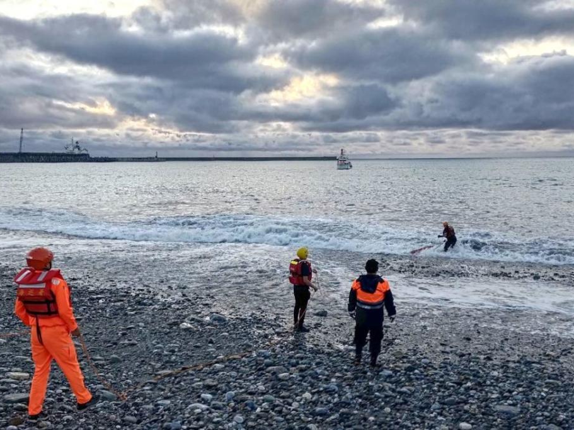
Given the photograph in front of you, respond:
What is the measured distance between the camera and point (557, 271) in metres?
19.9

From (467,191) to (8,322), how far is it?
2653 inches

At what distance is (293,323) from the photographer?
1202 cm

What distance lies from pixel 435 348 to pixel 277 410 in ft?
15.8

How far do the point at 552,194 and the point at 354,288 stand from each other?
61.8 metres

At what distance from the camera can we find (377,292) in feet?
29.0

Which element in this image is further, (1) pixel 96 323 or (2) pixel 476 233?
(2) pixel 476 233

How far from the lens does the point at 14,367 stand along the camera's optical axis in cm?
878

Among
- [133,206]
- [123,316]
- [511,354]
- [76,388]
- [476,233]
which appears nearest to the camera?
[76,388]

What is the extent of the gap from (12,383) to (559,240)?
28.4 meters

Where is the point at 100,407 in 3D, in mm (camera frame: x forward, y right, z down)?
(7399, -3143, 3240)

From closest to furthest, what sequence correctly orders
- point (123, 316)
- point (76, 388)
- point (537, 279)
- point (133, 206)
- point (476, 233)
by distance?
point (76, 388) < point (123, 316) < point (537, 279) < point (476, 233) < point (133, 206)

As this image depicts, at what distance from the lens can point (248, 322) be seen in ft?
40.1

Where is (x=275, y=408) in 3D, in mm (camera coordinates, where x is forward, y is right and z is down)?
(7430, -203, 3289)

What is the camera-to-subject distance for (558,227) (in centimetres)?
3216

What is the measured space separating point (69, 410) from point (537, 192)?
68408mm

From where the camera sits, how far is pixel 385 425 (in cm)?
703

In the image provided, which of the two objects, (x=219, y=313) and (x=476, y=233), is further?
(x=476, y=233)

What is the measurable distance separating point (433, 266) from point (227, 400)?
15.1m

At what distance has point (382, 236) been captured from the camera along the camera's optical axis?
27.8 m

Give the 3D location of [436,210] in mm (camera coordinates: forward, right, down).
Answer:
(43488, 14825, -430)

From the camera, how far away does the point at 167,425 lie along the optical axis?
686cm

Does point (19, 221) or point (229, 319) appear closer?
point (229, 319)
